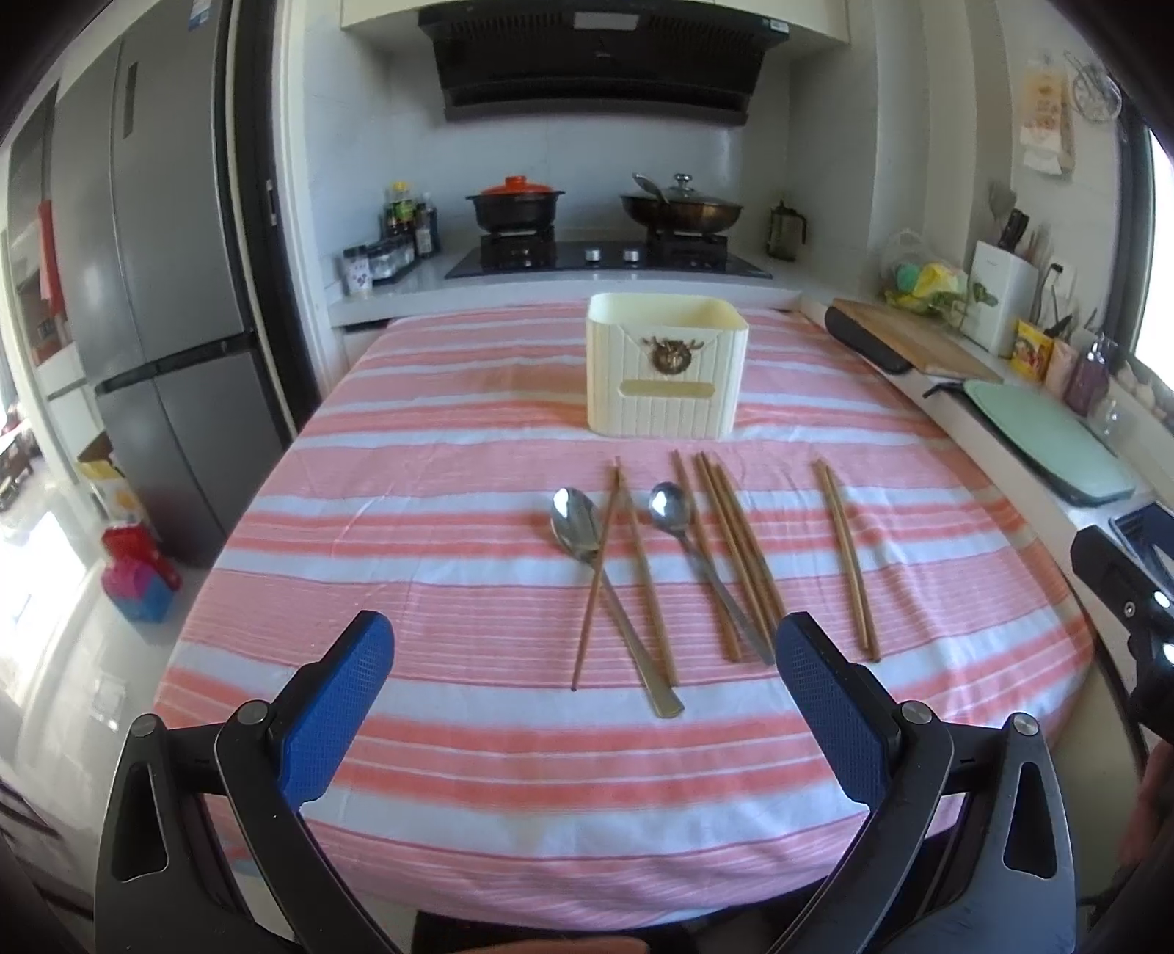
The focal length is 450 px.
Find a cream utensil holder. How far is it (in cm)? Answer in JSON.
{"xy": [666, 359], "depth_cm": 42.0}
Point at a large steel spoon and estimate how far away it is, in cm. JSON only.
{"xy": [572, 511], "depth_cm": 35.8}
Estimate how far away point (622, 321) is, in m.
0.502
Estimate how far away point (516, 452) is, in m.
0.458
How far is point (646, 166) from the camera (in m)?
1.143
